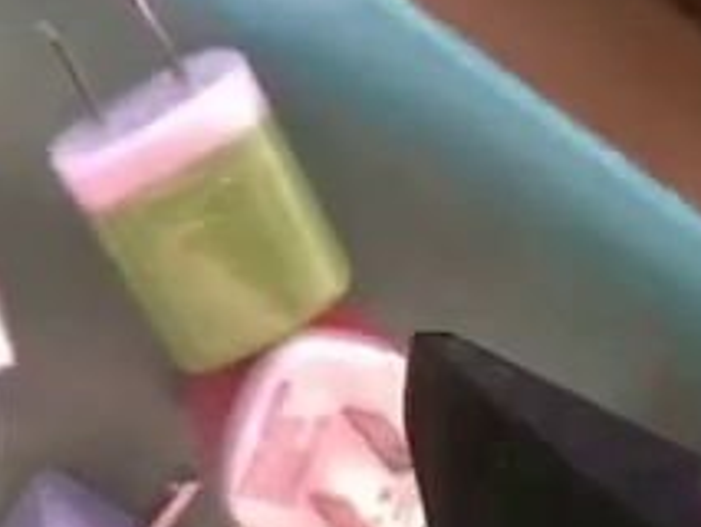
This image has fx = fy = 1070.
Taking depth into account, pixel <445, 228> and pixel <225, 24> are 2.0in apart.
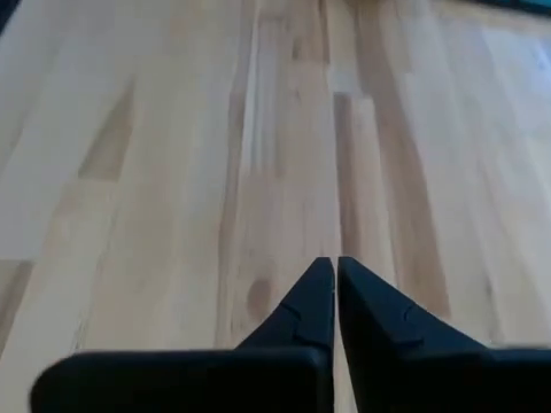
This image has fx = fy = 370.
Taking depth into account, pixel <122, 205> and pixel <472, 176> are 12.8in apart.
